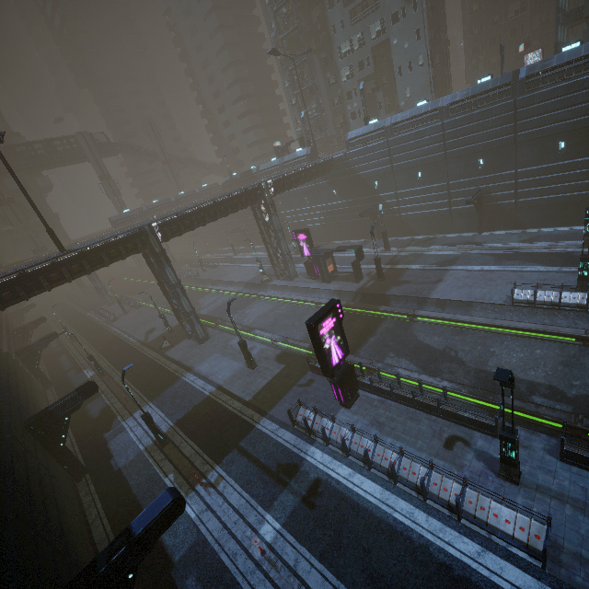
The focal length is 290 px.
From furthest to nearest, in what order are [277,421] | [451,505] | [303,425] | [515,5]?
[515,5] → [277,421] → [303,425] → [451,505]

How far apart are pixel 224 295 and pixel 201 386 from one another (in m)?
21.8

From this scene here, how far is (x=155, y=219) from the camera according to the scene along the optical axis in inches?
994

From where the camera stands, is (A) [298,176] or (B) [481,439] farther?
(A) [298,176]

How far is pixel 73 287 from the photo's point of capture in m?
77.9

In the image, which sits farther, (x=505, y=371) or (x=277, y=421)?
(x=277, y=421)

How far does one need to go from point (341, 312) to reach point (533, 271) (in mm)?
17955

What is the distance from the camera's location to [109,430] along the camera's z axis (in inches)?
836

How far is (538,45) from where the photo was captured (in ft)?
162

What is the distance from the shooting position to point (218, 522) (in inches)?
514

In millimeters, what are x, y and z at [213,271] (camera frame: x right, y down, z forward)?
(-14432, -4041, 52781)

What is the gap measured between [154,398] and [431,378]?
20.1 meters

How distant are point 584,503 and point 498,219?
28.3m

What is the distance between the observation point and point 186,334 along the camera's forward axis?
3038cm

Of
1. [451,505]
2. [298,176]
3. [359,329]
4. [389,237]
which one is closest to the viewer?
[451,505]

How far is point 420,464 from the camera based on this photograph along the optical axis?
11891 mm

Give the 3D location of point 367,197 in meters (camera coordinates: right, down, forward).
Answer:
(9.74, -12.93, 39.22)

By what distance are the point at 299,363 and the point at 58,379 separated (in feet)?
92.5

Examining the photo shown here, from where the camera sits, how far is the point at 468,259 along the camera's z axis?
2761 centimetres

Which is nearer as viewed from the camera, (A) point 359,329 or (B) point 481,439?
(B) point 481,439

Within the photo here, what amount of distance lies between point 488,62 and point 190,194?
61.9 m

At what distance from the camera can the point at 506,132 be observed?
27.0 m

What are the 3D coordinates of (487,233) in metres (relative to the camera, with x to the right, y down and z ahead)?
(20.77, -6.59, 31.72)
